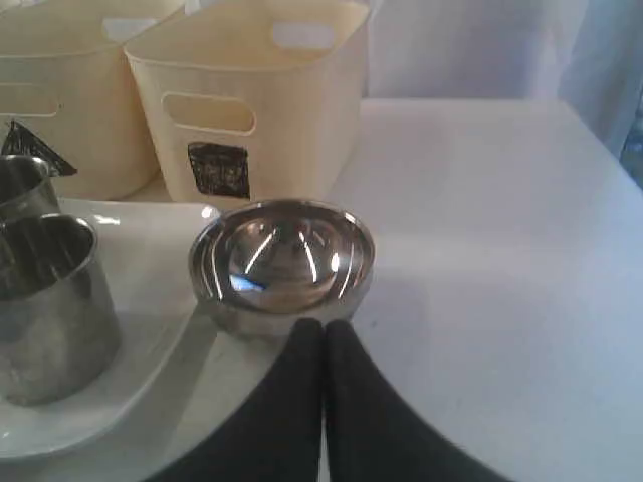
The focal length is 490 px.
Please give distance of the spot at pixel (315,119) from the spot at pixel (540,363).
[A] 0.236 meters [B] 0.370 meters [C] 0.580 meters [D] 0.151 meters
A
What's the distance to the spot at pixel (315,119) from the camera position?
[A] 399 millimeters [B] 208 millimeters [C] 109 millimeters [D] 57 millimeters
A
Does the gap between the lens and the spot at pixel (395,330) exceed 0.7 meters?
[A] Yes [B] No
B
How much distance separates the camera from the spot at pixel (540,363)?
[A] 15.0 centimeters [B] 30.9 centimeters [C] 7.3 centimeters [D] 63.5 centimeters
B
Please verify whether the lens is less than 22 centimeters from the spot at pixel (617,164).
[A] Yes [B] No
B
